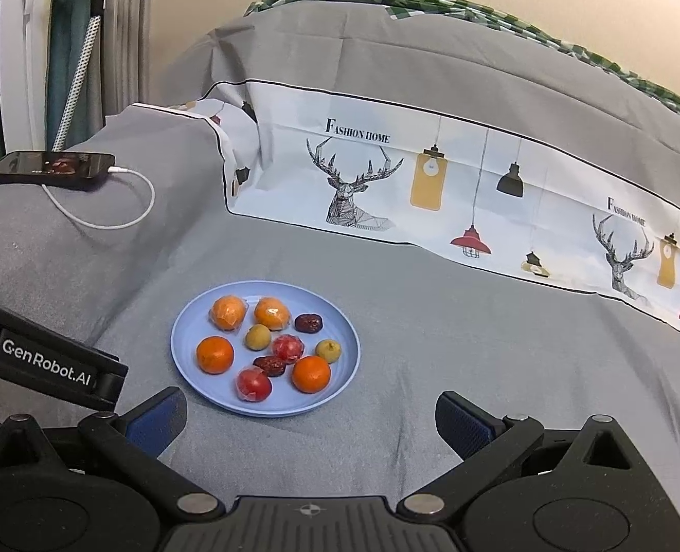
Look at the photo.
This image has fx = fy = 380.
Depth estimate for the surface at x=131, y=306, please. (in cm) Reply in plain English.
The distance between the lens and the surface at x=131, y=306 is 41.6 centimetres.

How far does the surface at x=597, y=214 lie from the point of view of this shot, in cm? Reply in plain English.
Relative to the camera, the surface at x=597, y=214 sits at a depth of 68.2 centimetres.

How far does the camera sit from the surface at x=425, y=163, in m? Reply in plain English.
The surface at x=425, y=163 has a depth from the camera of 0.728 metres.

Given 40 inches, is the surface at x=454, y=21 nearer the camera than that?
Yes.

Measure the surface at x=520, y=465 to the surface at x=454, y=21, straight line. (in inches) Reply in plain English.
distance from the surface at x=520, y=465 to the surface at x=454, y=21 is roughly 33.2 inches

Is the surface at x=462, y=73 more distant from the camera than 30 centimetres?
Yes.

